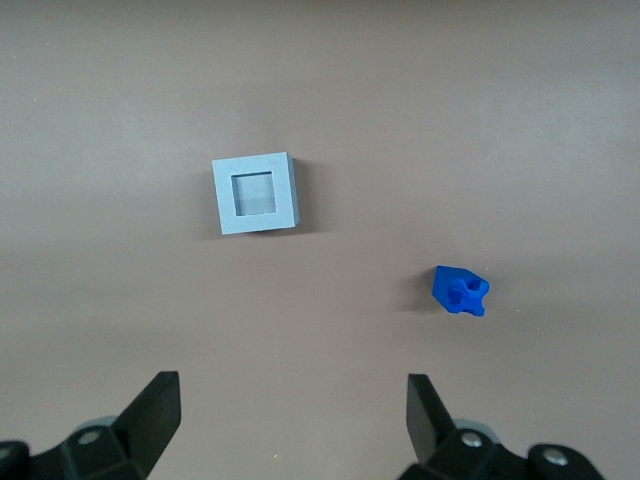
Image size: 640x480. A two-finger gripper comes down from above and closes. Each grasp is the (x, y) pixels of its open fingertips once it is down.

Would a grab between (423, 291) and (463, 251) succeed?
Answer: No

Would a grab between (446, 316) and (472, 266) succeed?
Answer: Yes

